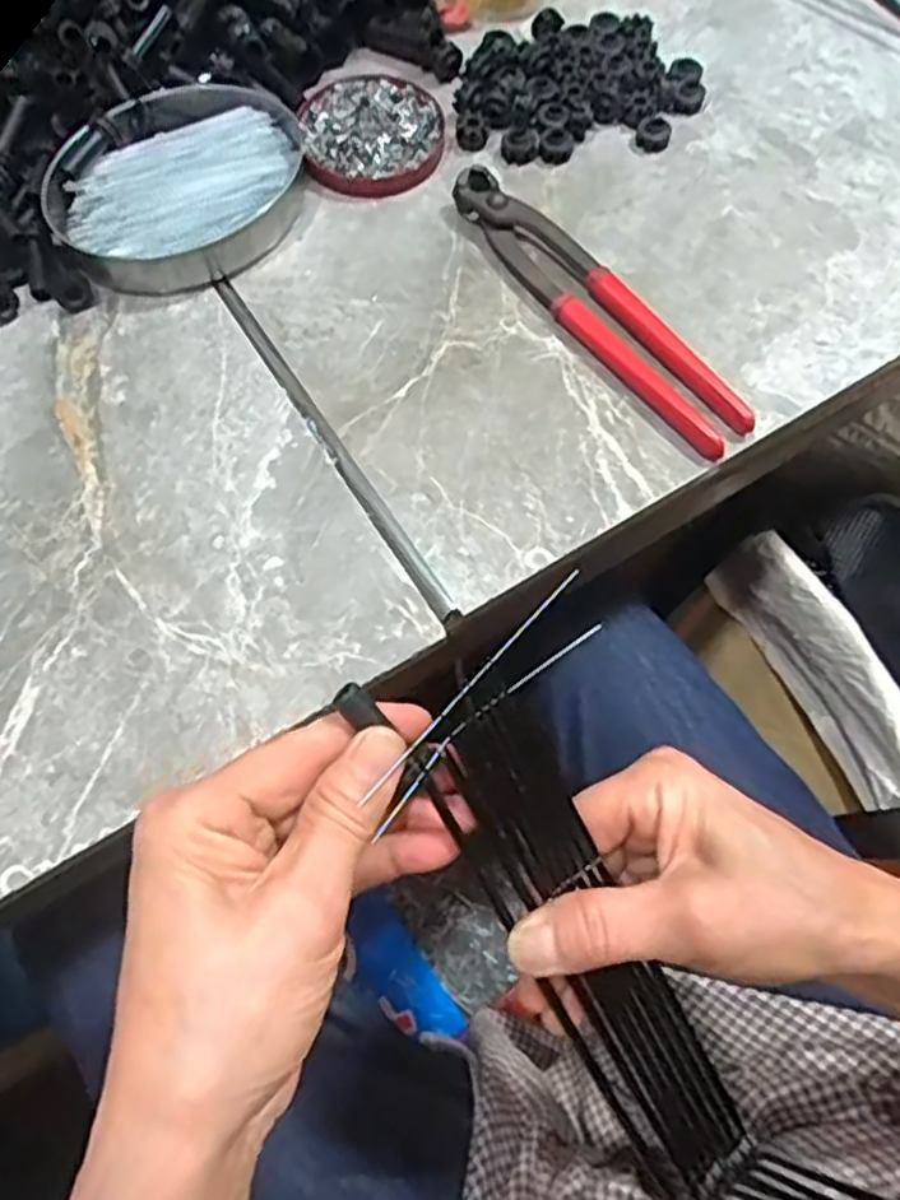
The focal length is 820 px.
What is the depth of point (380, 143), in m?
0.45
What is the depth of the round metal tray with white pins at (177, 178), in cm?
43.3
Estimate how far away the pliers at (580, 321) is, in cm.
40.9
